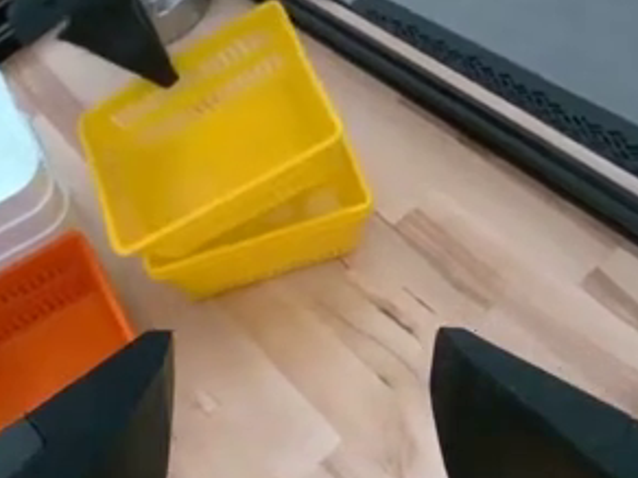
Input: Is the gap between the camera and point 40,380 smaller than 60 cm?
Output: yes
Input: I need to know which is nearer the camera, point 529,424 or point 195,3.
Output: point 529,424
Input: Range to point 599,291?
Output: 47.7 cm
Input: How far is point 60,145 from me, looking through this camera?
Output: 62.5 cm
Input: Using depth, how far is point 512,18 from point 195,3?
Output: 137.7 cm
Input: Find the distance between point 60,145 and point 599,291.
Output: 45.7 cm
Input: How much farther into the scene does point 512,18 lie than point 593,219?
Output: 136.1 cm
